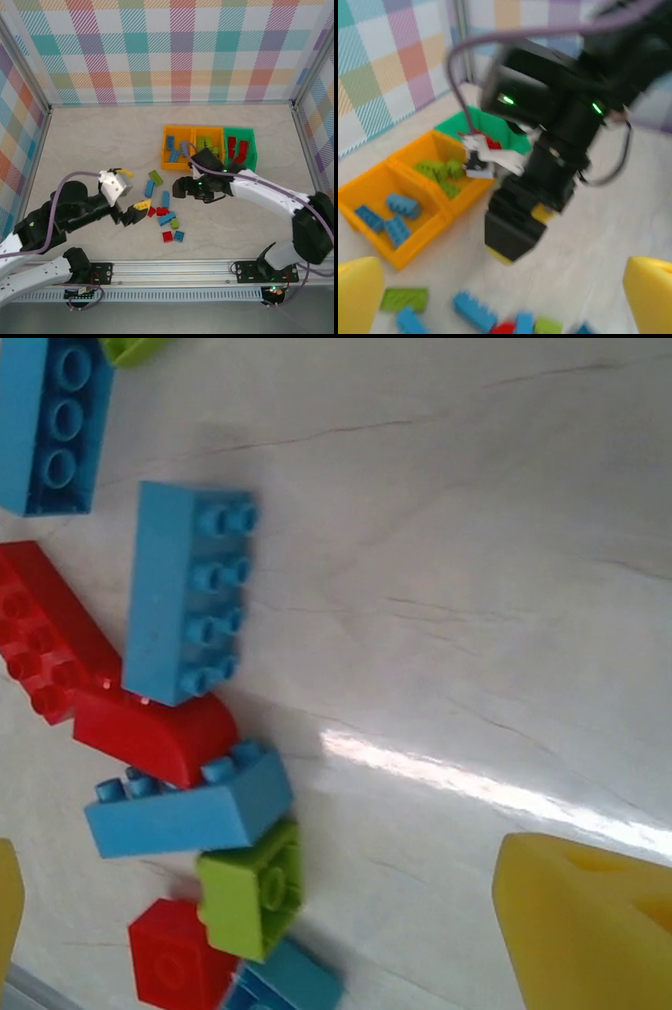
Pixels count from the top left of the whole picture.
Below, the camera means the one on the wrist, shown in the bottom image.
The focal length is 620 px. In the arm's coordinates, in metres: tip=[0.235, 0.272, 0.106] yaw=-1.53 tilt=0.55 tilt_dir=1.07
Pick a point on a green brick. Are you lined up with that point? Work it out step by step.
Green brick: pixel (250, 885)
Going straight down, the gripper lands at: (413, 699)
Gap right in the picture ≈ -0.039 m
Gap up in the picture ≈ -0.055 m
Picture right, in the arm's axes = (cos(yaw), sin(yaw)) = (cos(-1.53), sin(-1.53)) = (0.041, -0.999)
Picture up, in the arm's axes = (-sin(yaw), cos(yaw)) = (0.999, 0.041)
Move = gap right * picture right + gap up * picture up = -0.039 * (0.041, -0.999) + (-0.055) * (0.999, 0.041) = (-0.057, 0.037) m
Target = tip + move = (0.235, 0.272) + (-0.057, 0.037) = (0.178, 0.309) m
Length of the move = sqrt((-0.057)^2 + 0.037^2) = 0.068 m
Lined up (within 0.02 m)? 0.068 >= 0.02, so no
